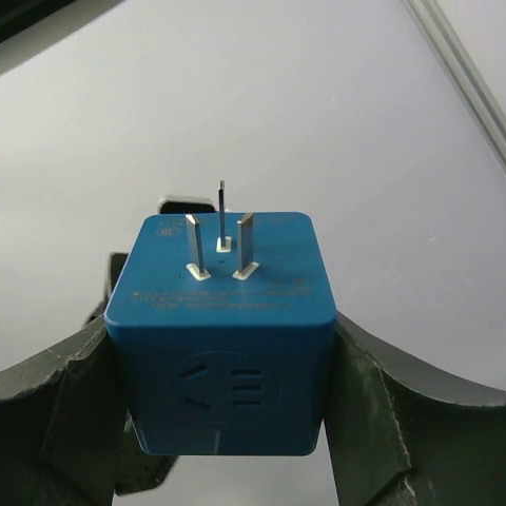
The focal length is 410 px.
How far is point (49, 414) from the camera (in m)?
0.075
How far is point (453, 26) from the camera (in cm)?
70.2
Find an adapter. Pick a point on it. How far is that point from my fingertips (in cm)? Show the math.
Where the fingertips would meet: at (223, 311), depth ≈ 14.9 cm
Adapter: at (220, 313), depth ≈ 10.1 cm
Forward = object depth - fingertip depth = 10.1 - 14.9 = -4.8 cm
Right of the fingertips ≈ 0.0 cm
Down from the fingertips ≈ -0.6 cm
Distance = √(forward² + right² + down²) = √((-4.8)² + 0.0² + (-0.6)²) = 4.8 cm
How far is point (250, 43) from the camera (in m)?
0.726
